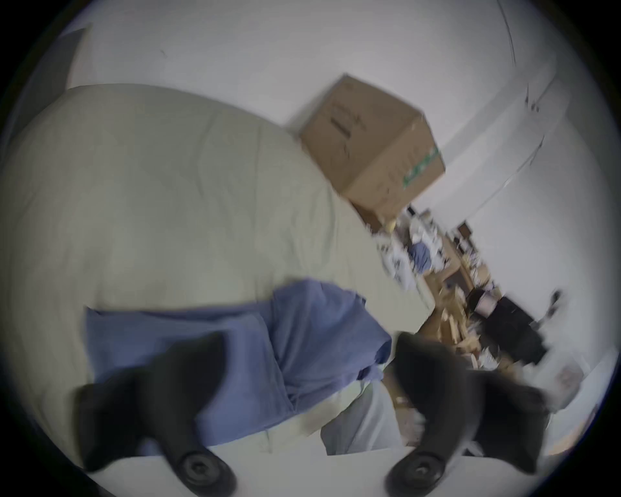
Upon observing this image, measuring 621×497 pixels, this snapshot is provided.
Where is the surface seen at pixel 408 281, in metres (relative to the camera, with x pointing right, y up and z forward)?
(0.412, -0.133, 0.695)

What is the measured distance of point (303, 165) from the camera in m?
0.740

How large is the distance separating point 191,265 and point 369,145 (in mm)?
682

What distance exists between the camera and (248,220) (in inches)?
13.79

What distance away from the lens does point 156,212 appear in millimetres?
224

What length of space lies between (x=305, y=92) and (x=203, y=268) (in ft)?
3.430

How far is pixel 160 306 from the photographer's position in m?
0.169

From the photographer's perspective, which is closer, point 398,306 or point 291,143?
point 398,306

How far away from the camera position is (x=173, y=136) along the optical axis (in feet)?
1.107

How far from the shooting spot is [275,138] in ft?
2.485

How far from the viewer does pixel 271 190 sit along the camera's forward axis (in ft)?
1.522

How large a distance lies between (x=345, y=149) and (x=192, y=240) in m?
0.664

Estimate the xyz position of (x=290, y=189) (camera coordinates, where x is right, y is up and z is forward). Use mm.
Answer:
(-60, 182, 534)

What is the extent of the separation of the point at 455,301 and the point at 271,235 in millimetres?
1462

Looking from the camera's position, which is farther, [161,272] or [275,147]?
[275,147]

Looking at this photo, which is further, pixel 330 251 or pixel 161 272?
pixel 330 251

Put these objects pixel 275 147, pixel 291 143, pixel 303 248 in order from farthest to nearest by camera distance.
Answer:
1. pixel 291 143
2. pixel 275 147
3. pixel 303 248

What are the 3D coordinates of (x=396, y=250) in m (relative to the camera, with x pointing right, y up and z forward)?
(0.349, -0.004, 0.702)

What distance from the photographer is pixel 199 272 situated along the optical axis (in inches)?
9.06

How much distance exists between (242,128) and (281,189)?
1.279 ft

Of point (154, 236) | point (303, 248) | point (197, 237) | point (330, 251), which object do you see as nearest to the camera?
point (154, 236)

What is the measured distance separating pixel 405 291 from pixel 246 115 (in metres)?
1.100

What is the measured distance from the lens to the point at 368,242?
680mm
